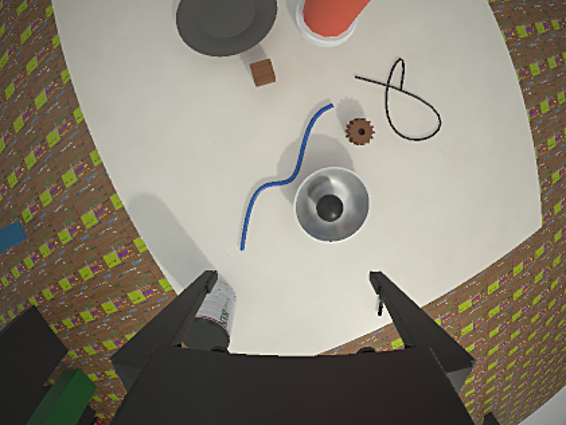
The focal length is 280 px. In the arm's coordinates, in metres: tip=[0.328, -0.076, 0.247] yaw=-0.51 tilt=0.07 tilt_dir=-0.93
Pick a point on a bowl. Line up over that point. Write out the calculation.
Bowl: at (344, 190)
Going straight down, the gripper lands at: (281, 179)
Error right in the picture ~ 0.096 m
Error up in the picture ~ -0.016 m
Picture right, in the arm's axes = (cos(yaw), sin(yaw)) = (cos(-0.51), sin(-0.51)) = (0.873, -0.488)
Picture up, in the arm's axes = (-sin(yaw), cos(yaw)) = (0.488, 0.873)
Move = error right * picture right + error up * picture up = 0.096 * (0.873, -0.488) + (-0.016) * (0.488, 0.873) = (0.076, -0.061) m
New position = tip + move = (0.328, -0.076) + (0.076, -0.061) = (0.404, -0.137) m
Length of the move = sqrt(0.076**2 + (-0.061)**2) = 0.097 m
Already lined up (within 0.02 m)? 0.097 >= 0.02, so no
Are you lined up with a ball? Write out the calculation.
Ball: at (330, 207)
Going straight down, the gripper lands at: (281, 179)
Error right in the picture ~ 0.066 m
Error up in the picture ~ -0.032 m
Picture right, in the arm's axes = (cos(yaw), sin(yaw)) = (cos(-0.51), sin(-0.51)) = (0.873, -0.488)
Picture up, in the arm's axes = (-sin(yaw), cos(yaw)) = (0.488, 0.873)
Move = error right * picture right + error up * picture up = 0.066 * (0.873, -0.488) + (-0.032) * (0.488, 0.873) = (0.042, -0.060) m
New position = tip + move = (0.328, -0.076) + (0.042, -0.060) = (0.370, -0.136) m
Length of the move = sqrt(0.042**2 + (-0.060)**2) = 0.073 m
Lined up (within 0.02 m)? 0.073 >= 0.02, so no
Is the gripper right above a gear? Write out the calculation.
Gear: at (365, 131)
Going straight down, the gripper lands at: (281, 179)
Error right in the picture ~ 0.119 m
Error up in the picture ~ 0.074 m
Picture right, in the arm's axes = (cos(yaw), sin(yaw)) = (cos(-0.51), sin(-0.51)) = (0.873, -0.488)
Picture up, in the arm's axes = (-sin(yaw), cos(yaw)) = (0.488, 0.873)
Move = error right * picture right + error up * picture up = 0.119 * (0.873, -0.488) + 0.074 * (0.488, 0.873) = (0.140, 0.007) m
New position = tip + move = (0.328, -0.076) + (0.140, 0.007) = (0.468, -0.069) m
Length of the move = sqrt(0.140**2 + 0.007**2) = 0.140 m
Lined up (within 0.02 m)? 0.140 >= 0.02, so no
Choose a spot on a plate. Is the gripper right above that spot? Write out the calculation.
Plate: at (226, 12)
Going straight down, the gripper lands at: (281, 179)
Error right in the picture ~ -0.082 m
Error up in the picture ~ 0.255 m
Picture right, in the arm's axes = (cos(yaw), sin(yaw)) = (cos(-0.51), sin(-0.51)) = (0.873, -0.488)
Picture up, in the arm's axes = (-sin(yaw), cos(yaw)) = (0.488, 0.873)
Move = error right * picture right + error up * picture up = -0.082 * (0.873, -0.488) + 0.255 * (0.488, 0.873) = (0.053, 0.263) m
New position = tip + move = (0.328, -0.076) + (0.053, 0.263) = (0.381, 0.187) m
Length of the move = sqrt(0.053**2 + 0.263**2) = 0.268 m
Lined up (within 0.02 m)? 0.268 >= 0.02, so no
